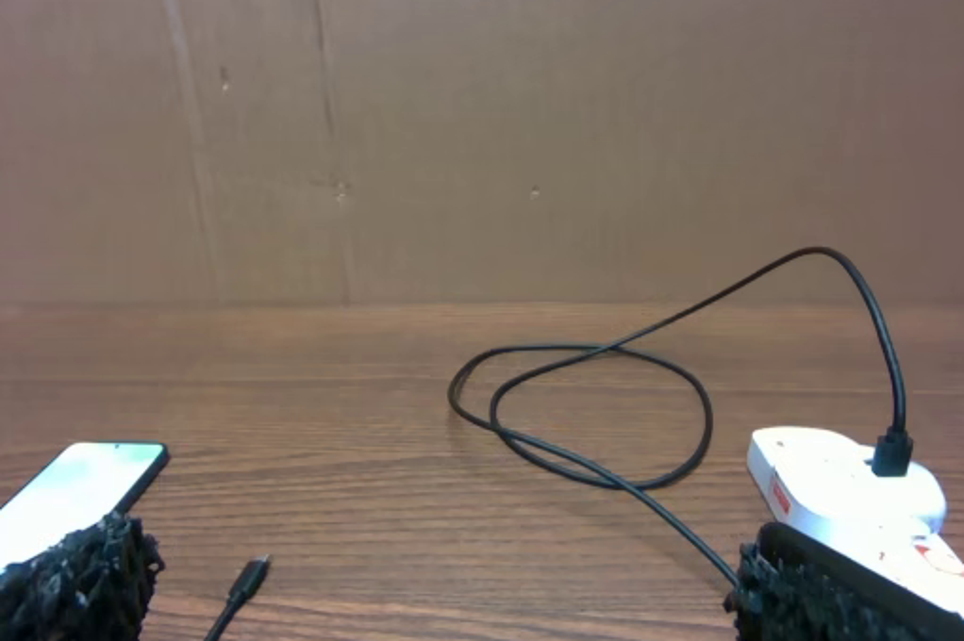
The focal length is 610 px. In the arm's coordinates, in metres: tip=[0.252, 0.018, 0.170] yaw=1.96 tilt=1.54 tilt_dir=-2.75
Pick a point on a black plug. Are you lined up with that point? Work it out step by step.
Black plug: pixel (895, 449)
Going straight down, the gripper lands: below the image
Offset right in the image ≈ 0.202 m
Offset up in the image ≈ 0.163 m
Image right, in the arm's axes = (cos(yaw), sin(yaw)) = (cos(1.96), sin(1.96)) = (-0.379, 0.925)
Image up, in the arm's axes = (-sin(yaw), cos(yaw)) = (-0.925, -0.379)
Move = offset right × image right + offset up × image up = 0.202 × (-0.379, 0.925) + 0.163 × (-0.925, -0.379) = (-0.227, 0.125) m
New position = tip + move = (0.252, 0.018) + (-0.227, 0.125) = (0.025, 0.143) m
Distance to move = √((-0.227)² + 0.125²) = 0.259 m
Lined up (within 0.02 m)? 0.259 ≥ 0.02, so no
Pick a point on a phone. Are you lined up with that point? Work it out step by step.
Phone: pixel (93, 481)
Going straight down, the gripper lands: below the image
Offset right in the image ≈ -0.240 m
Offset up in the image ≈ 0.231 m
Image right, in the arm's axes = (cos(yaw), sin(yaw)) = (cos(1.96), sin(1.96)) = (-0.379, 0.925)
Image up, in the arm's axes = (-sin(yaw), cos(yaw)) = (-0.925, -0.379)
Move = offset right × image right + offset up × image up = -0.240 × (-0.379, 0.925) + 0.231 × (-0.925, -0.379) = (-0.123, -0.310) m
New position = tip + move = (0.252, 0.018) + (-0.123, -0.310) = (0.129, -0.292) m
Distance to move = √((-0.123)² + (-0.310)²) = 0.334 m
Lined up (within 0.02 m)? 0.334 ≥ 0.02, so no
